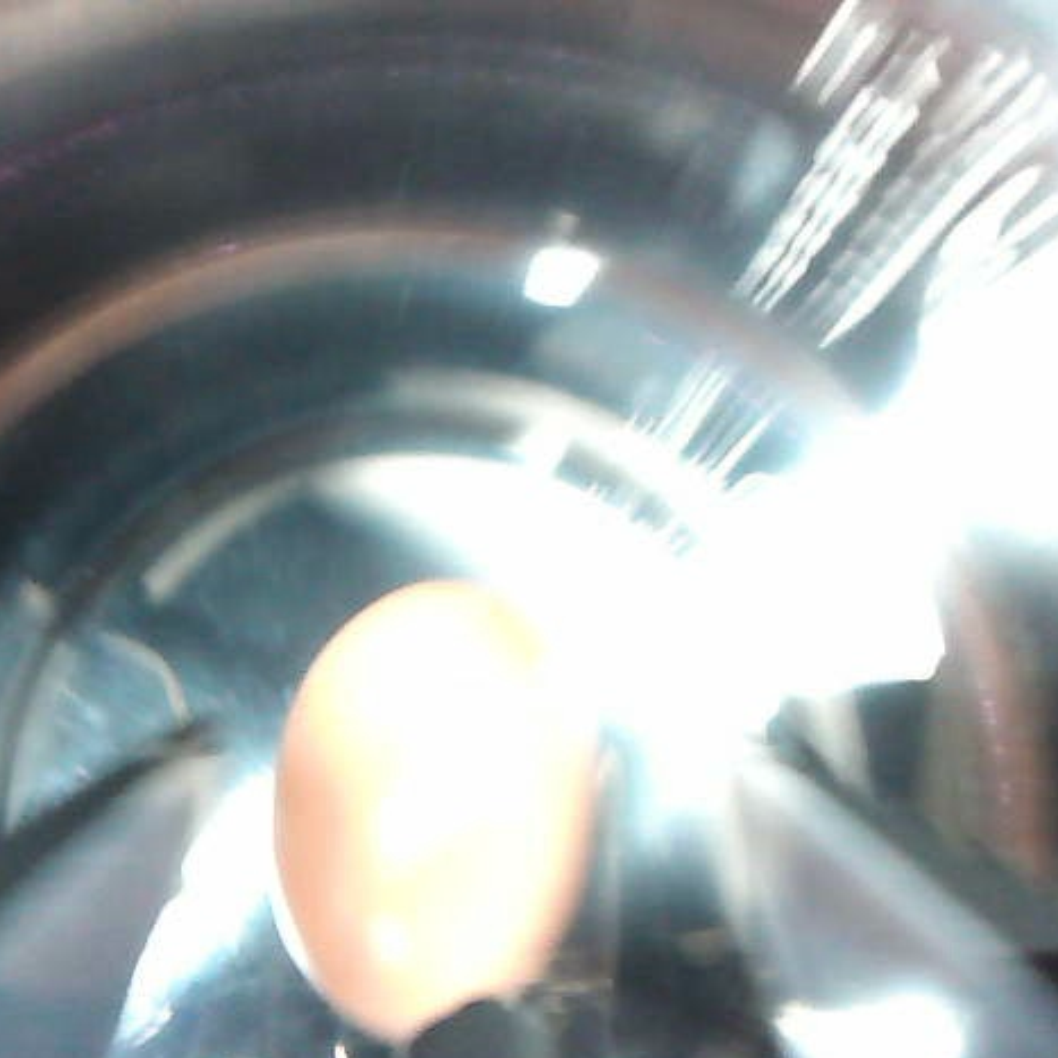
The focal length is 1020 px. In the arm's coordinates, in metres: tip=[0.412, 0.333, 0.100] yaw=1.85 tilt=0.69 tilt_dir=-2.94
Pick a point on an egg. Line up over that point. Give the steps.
Egg: at (436, 828)
Going straight down, the gripper lands at: (458, 755)
Gap right in the picture ≈ -0.003 m
Gap up in the picture ≈ -0.012 m
Picture right, in the arm's axes = (cos(yaw), sin(yaw)) = (cos(1.85), sin(1.85)) = (-0.276, 0.961)
Picture up, in the arm's axes = (-sin(yaw), cos(yaw)) = (-0.961, -0.276)
Move = gap right · picture right + gap up · picture up = -0.003 · (-0.276, 0.961) + (-0.012) · (-0.961, -0.276) = (0.012, 0.000) m
Target = tip + move = (0.412, 0.333) + (0.012, 0.000) = (0.424, 0.333) m
Length of the move = √(0.012² + 0.000²) = 0.012 m
Lined up already (within 0.02 m)? 0.012 < 0.02, so yes
